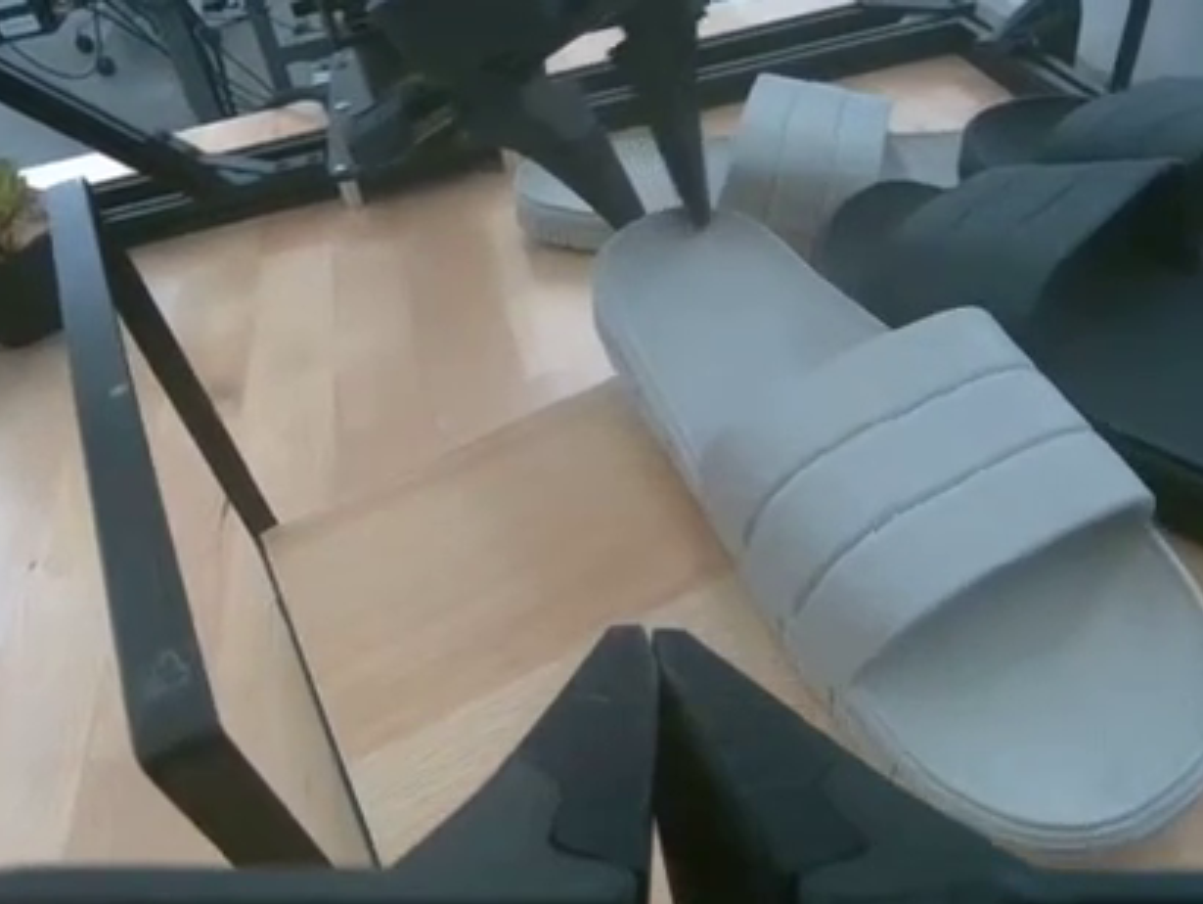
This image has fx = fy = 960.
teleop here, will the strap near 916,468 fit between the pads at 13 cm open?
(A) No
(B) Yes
B

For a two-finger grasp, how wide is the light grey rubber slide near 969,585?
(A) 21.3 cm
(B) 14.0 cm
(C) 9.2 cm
C

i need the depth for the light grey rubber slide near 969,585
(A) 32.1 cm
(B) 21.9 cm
B

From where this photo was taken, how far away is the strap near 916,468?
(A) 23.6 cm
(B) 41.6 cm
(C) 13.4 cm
A

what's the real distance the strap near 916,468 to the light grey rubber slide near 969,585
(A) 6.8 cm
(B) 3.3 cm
B

